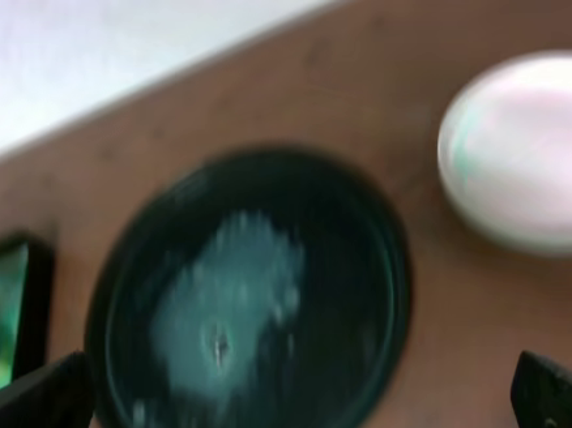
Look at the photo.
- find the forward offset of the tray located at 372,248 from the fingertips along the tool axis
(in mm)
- 294 millimeters
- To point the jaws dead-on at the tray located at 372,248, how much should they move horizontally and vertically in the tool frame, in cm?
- 7.1 centimeters to the right, 11.2 centimeters down
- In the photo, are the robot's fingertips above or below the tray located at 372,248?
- below
